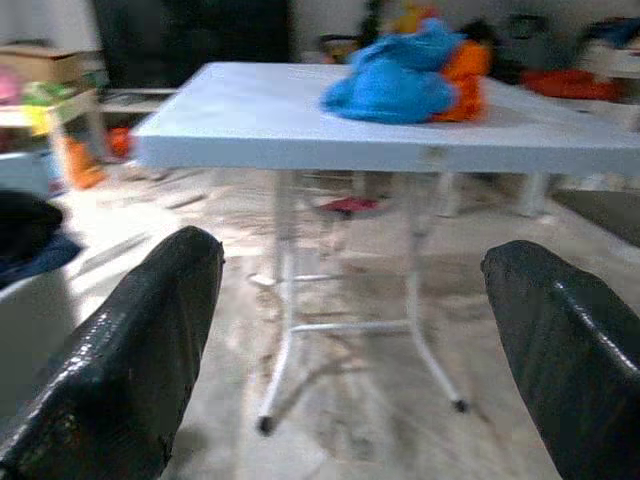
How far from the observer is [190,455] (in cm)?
89.0

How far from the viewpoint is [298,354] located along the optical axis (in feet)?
3.750

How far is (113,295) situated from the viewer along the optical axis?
0.224 ft

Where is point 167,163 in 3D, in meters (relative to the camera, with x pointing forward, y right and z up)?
(0.503, -0.185, 0.088)

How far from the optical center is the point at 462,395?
104.3 cm

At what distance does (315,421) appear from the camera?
965 millimetres

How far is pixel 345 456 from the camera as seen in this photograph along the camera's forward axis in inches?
35.32

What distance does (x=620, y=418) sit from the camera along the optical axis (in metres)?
0.063

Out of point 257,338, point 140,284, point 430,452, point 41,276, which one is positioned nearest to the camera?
point 140,284

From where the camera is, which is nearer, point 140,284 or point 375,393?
point 140,284

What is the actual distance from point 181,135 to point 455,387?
932mm

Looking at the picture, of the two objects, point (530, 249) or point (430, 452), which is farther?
point (430, 452)

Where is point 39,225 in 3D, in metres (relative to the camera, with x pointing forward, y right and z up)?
(0.560, -0.381, 0.013)

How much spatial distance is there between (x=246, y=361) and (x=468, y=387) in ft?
1.944

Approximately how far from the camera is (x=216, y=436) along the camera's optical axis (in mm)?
929

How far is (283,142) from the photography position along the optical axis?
1.632ft

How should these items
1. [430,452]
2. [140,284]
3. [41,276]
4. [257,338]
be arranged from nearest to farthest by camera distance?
[140,284], [41,276], [430,452], [257,338]

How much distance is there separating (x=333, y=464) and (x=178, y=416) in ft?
3.049

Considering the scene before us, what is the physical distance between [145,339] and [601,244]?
120.5 centimetres

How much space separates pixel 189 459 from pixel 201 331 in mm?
955

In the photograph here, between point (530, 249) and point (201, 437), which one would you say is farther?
point (201, 437)

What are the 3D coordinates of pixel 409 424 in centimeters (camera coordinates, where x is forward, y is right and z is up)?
(96.6, 21.6, -44.8)

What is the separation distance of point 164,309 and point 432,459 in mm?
994
